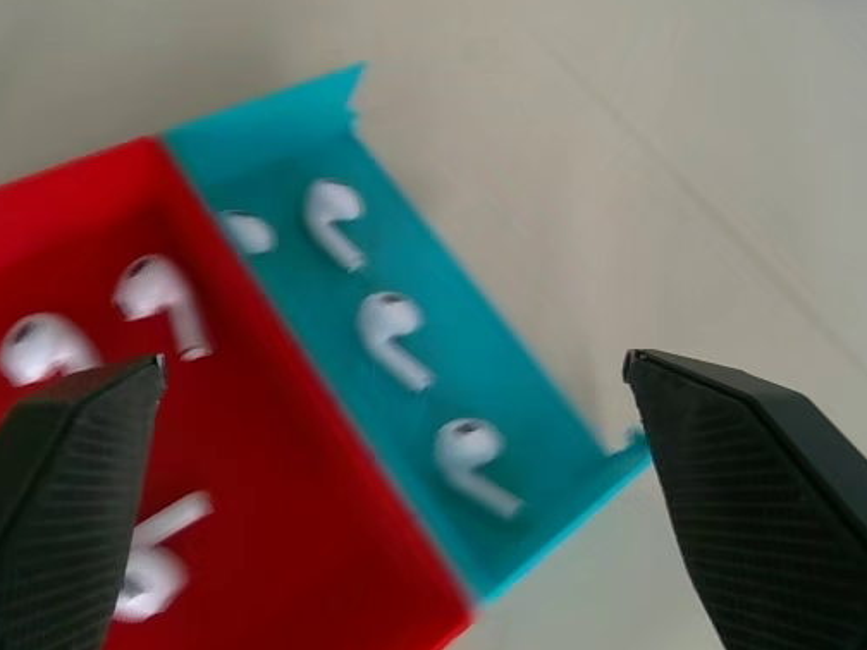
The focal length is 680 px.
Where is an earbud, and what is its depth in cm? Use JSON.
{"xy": [387, 317], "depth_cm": 22.6}
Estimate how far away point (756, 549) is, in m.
0.071
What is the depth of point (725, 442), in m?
0.077
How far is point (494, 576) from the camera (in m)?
0.176
